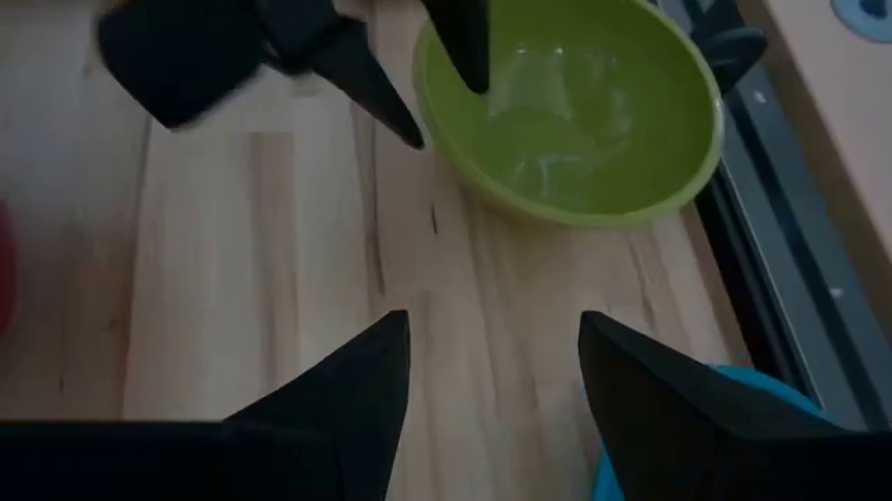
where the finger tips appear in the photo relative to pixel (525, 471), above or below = above
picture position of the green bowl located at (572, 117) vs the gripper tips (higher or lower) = higher
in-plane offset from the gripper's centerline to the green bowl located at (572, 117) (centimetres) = 8 right, 3 up
